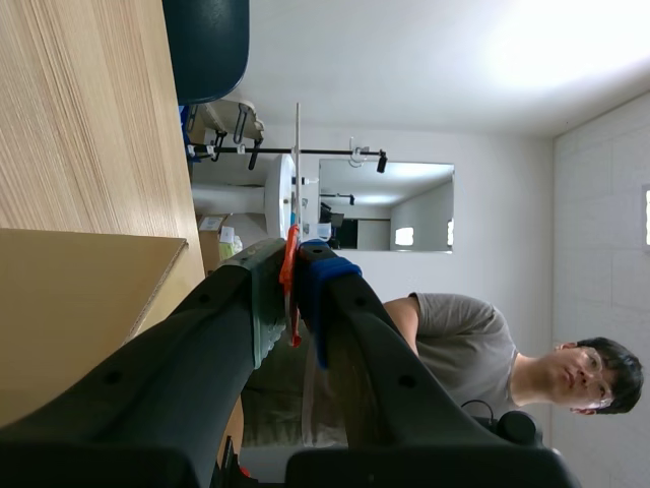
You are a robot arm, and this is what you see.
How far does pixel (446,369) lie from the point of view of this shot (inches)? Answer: 38.3 inches
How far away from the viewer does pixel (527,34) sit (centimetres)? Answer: 144.5 centimetres
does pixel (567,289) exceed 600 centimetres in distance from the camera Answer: No
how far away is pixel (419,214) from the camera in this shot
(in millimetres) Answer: 2722 millimetres
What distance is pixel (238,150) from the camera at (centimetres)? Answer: 182.5 centimetres
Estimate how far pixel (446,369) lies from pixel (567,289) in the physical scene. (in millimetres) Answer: 1823 millimetres
